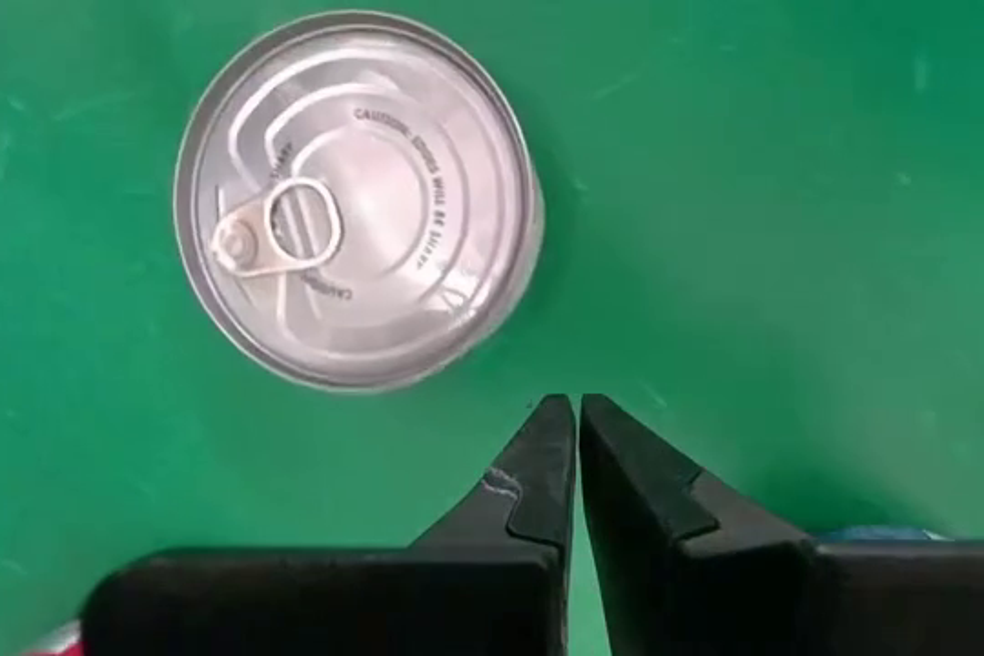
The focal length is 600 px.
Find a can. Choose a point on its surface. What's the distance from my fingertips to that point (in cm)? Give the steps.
Where the fingertips would meet: at (587, 425), depth ≈ 10.9 cm
Can: at (359, 208), depth ≈ 13.4 cm
Ahead = object depth - fingertip depth = 13.4 - 10.9 = 2.5 cm
Right of the fingertips ≈ -4.9 cm
Down from the fingertips ≈ -4.5 cm
Straight-line distance = √(ahead² + right² + down²) = √(2.5² + (-4.9)² + (-4.5)²) = 7.1 cm
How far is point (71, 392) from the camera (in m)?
0.185
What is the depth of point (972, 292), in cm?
14.8
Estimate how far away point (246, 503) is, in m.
0.179
